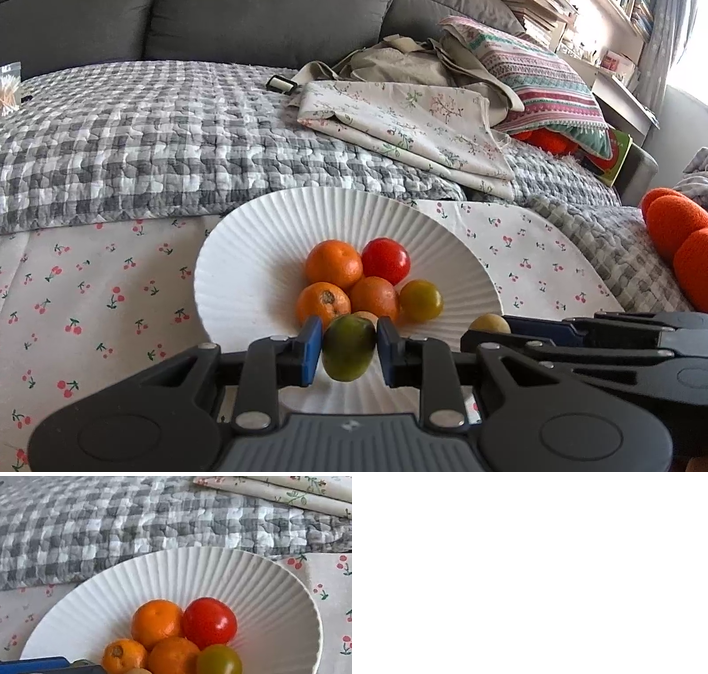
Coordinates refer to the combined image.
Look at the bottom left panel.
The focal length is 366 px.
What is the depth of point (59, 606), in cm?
29.2
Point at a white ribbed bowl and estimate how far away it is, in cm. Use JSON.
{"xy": [278, 584], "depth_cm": 27.1}
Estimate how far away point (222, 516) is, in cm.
35.8
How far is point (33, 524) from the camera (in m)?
0.405
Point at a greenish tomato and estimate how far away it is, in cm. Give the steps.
Position in the image: (219, 667)
Opposite edges: (196, 663), (242, 671)
Span in the image = √((242 - 196)² + (671 - 663)²) = 47 px
Actual span ≈ 3.0 cm
Distance = focal length × actual span / span in the image = 366 × 3.0 / 47 = 23.4 cm
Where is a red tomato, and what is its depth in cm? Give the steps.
Position in the image: (210, 621)
Opposite edges: (181, 626), (235, 616)
Span in the image = √((235 - 181)² + (626 - 616)²) = 55 px
Actual span ≈ 3.9 cm
Distance = focal length × actual span / span in the image = 366 × 3.9 / 55 = 26.0 cm
